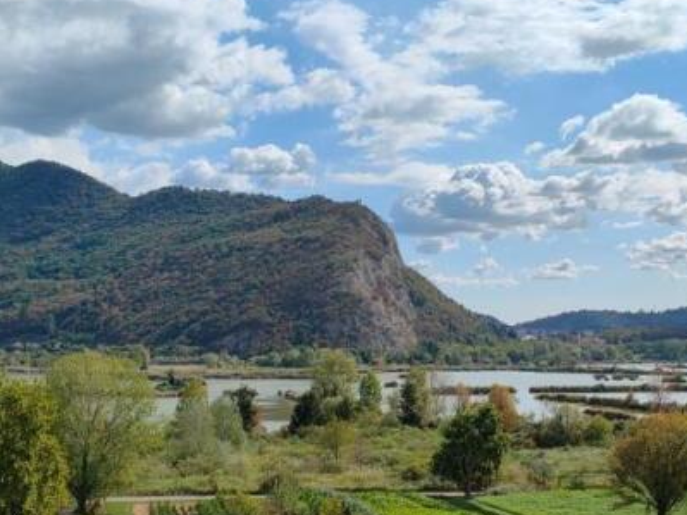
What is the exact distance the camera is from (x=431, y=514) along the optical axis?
47446 mm

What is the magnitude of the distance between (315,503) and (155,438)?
1123 centimetres

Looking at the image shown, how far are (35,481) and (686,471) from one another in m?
28.0

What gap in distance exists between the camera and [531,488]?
201 feet

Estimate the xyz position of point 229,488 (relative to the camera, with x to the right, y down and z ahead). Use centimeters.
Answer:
(-756, 1536, 6016)

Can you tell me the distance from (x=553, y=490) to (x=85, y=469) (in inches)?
1184

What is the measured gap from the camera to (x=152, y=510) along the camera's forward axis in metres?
51.9

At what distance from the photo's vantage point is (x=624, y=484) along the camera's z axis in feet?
134

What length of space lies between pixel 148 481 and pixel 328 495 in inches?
744

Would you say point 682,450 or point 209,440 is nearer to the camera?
point 682,450

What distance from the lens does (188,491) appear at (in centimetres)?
6068

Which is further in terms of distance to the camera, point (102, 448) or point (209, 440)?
point (209, 440)

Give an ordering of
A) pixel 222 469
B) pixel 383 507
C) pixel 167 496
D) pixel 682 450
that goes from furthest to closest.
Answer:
1. pixel 222 469
2. pixel 167 496
3. pixel 383 507
4. pixel 682 450

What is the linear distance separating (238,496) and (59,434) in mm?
12051

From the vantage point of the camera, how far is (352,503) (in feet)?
159

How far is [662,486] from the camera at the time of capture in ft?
129

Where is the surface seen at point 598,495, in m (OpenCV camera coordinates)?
(16.02, 14.95, 56.57)

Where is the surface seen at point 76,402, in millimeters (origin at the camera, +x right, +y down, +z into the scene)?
(-15124, 8213, 51546)

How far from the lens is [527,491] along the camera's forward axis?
194 feet

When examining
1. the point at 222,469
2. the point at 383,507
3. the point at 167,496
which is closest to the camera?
the point at 383,507

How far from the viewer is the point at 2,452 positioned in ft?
126

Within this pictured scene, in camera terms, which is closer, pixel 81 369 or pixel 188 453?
pixel 81 369

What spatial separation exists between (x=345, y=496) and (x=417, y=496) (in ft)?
20.0
